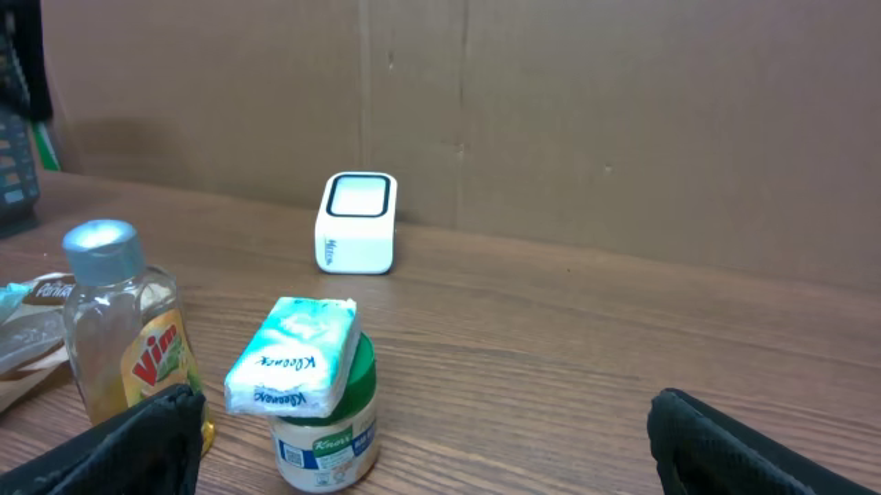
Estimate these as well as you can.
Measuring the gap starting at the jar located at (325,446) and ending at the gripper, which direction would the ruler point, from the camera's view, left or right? Right
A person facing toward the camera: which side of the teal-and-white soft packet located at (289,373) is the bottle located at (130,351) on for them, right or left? Right
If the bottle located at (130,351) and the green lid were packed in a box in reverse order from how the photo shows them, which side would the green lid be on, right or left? Left
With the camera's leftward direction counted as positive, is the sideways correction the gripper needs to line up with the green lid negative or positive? Positive
